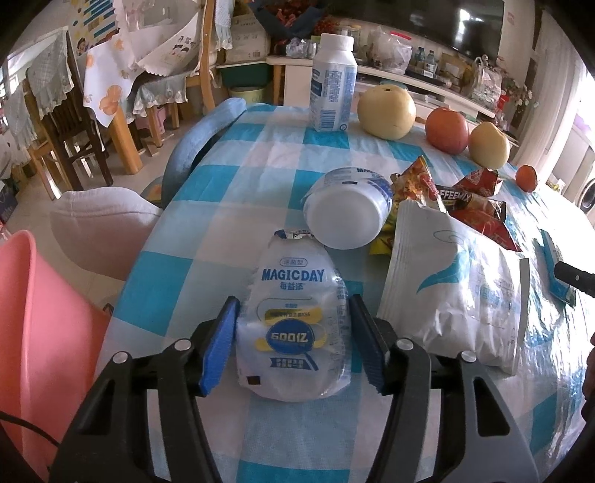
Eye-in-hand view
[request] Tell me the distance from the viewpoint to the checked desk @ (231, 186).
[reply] 19.2 centimetres
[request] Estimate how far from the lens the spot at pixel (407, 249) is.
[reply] 10.9 centimetres
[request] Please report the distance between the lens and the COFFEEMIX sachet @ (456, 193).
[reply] 16.8 centimetres
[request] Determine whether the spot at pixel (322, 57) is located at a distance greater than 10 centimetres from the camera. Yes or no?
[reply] yes
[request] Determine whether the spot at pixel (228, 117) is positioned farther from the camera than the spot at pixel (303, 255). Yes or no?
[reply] yes
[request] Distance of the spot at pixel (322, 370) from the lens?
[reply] 8.7 centimetres
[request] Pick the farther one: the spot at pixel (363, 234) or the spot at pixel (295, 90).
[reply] the spot at pixel (295, 90)
